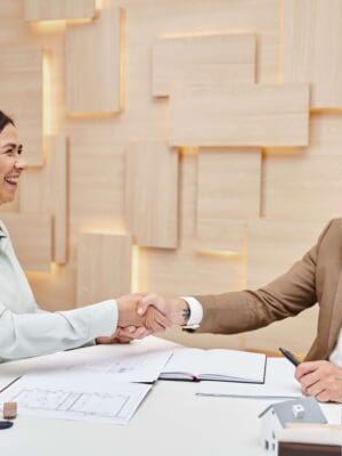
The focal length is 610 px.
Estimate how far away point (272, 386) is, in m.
1.546
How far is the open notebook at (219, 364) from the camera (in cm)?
169.4
